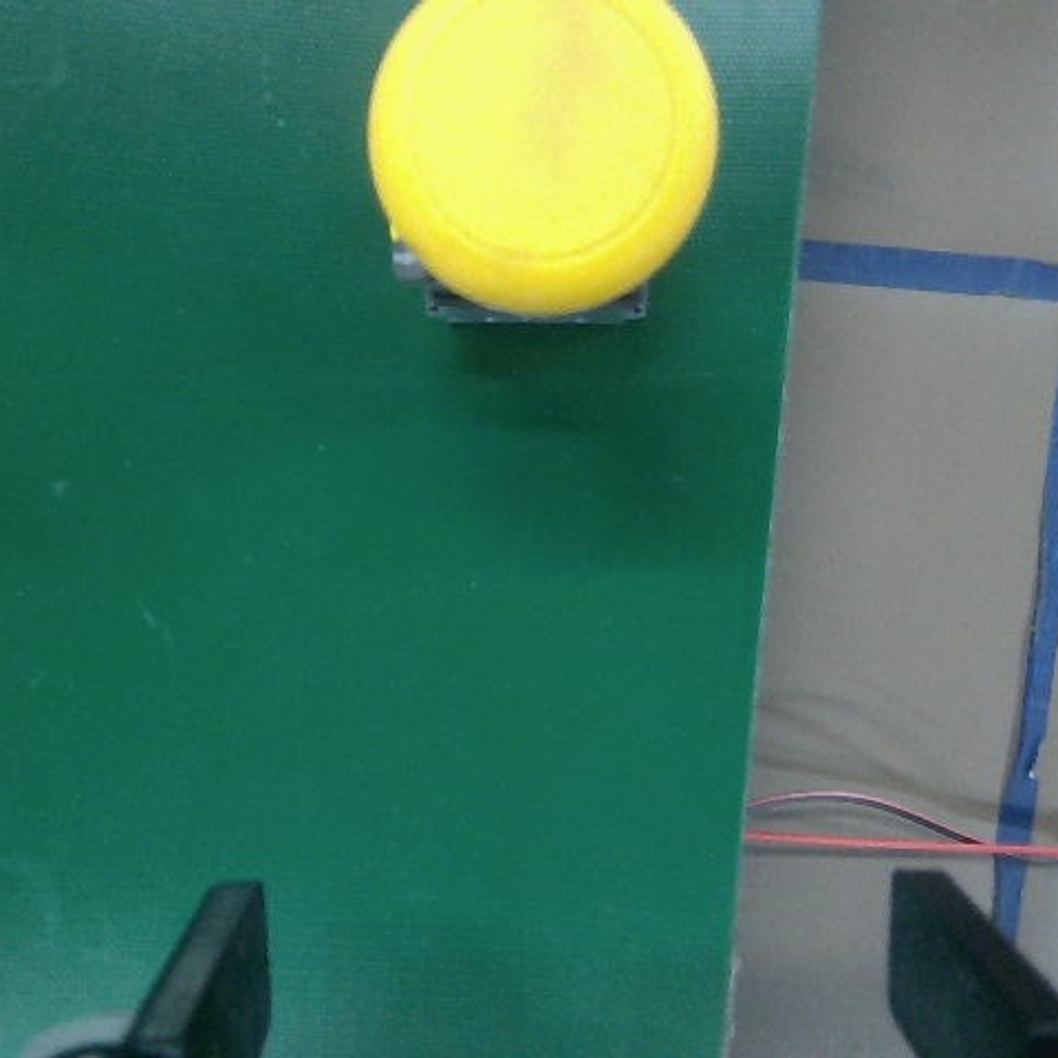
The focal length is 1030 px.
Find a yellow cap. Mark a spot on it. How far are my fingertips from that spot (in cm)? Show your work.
Where the fingertips would meet: at (571, 898), depth ≈ 16.0 cm
Yellow cap: at (543, 131), depth ≈ 12.2 cm
Ahead = object depth − fingertip depth = 12.2 − 16.0 = -3.8 cm
Right of the fingertips ≈ -0.6 cm
Down from the fingertips ≈ -10.5 cm
Straight-line distance = √(ahead² + right² + down²) = √((-3.8)² + (-0.6)² + (-10.5)²) = 11.2 cm
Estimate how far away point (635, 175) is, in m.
0.123
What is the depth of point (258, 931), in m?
0.141
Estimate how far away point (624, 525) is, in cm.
18.7
